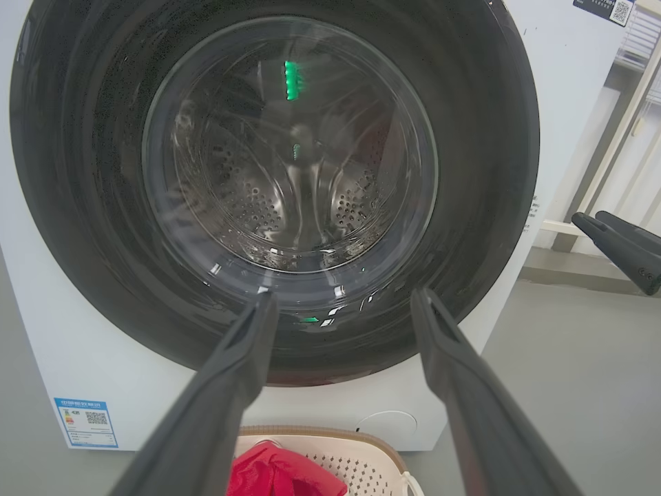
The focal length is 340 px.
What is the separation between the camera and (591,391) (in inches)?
30.82

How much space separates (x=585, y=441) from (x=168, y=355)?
0.80 metres

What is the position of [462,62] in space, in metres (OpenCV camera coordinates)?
(0.112, -0.157, 0.270)

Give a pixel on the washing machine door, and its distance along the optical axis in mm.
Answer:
(273, 186), 392 mm

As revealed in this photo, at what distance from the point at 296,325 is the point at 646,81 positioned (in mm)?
1666

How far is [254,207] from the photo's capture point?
1.326 feet

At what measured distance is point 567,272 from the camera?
1387mm

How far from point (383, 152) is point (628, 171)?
1594mm

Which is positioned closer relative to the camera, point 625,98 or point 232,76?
point 232,76

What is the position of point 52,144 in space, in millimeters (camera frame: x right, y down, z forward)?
(-226, -84, 280)

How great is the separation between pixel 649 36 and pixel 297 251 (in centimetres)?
166.5

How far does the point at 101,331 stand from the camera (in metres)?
0.41

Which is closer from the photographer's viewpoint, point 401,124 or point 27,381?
point 401,124

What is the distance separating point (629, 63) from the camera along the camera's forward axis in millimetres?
1160

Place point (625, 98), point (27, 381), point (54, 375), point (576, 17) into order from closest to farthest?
point (576, 17) < point (54, 375) < point (27, 381) < point (625, 98)

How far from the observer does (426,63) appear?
0.914 ft

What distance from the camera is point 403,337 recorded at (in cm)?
39.5

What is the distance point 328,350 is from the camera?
1.328ft
